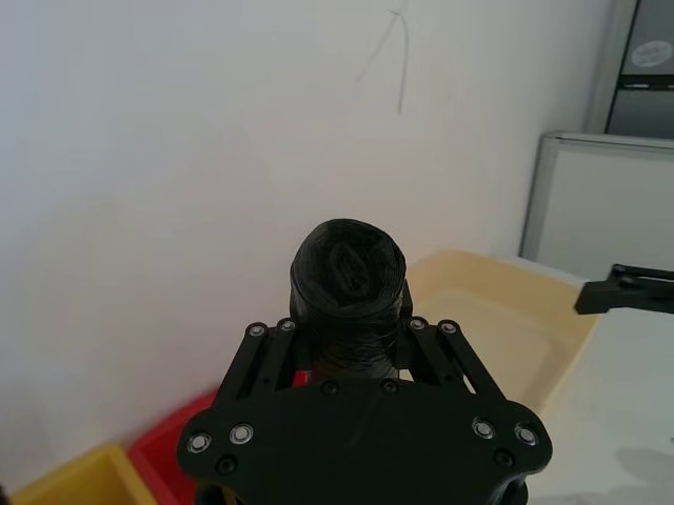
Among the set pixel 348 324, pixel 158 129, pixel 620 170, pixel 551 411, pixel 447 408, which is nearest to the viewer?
pixel 447 408

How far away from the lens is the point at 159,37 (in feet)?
0.964

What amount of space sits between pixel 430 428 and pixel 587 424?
0.474m

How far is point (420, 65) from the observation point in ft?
1.612

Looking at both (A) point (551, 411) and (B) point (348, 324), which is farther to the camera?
(A) point (551, 411)

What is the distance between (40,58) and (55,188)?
0.081m

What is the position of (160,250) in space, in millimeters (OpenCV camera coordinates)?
(-145, -2, 342)

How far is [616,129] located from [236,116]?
830 millimetres

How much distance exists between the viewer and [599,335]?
0.603 m

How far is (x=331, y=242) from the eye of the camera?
0.151 meters

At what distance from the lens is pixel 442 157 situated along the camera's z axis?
0.587m

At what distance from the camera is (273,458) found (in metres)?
0.095

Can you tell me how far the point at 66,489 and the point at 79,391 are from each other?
85 mm

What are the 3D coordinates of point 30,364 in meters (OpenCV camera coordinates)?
(-0.231, 0.084, 0.310)

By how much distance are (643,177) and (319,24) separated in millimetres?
629

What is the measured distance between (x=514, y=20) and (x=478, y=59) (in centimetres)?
9.5

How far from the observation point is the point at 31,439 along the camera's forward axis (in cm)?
32.9

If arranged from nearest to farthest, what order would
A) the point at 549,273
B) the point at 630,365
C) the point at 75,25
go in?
the point at 75,25 → the point at 630,365 → the point at 549,273

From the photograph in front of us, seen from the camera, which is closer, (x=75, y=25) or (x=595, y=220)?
(x=75, y=25)

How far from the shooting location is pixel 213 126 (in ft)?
1.135

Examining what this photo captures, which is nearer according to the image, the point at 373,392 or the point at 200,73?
the point at 373,392

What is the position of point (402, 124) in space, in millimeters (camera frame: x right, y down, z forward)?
(82, -158, 506)

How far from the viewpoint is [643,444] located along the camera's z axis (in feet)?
1.446
